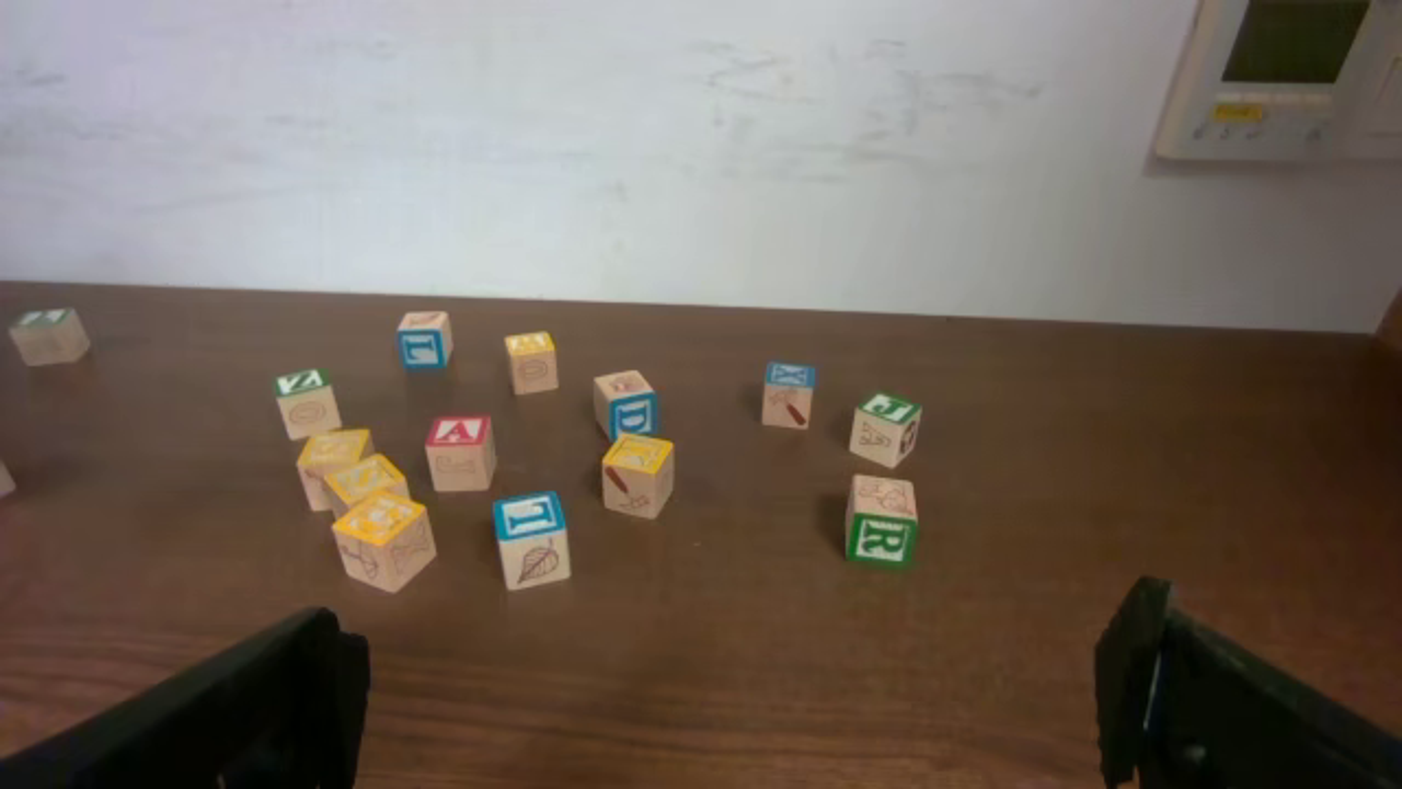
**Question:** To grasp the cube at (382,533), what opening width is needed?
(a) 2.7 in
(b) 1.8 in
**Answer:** (b)

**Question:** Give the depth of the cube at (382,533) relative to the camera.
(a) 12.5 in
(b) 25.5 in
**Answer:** (a)

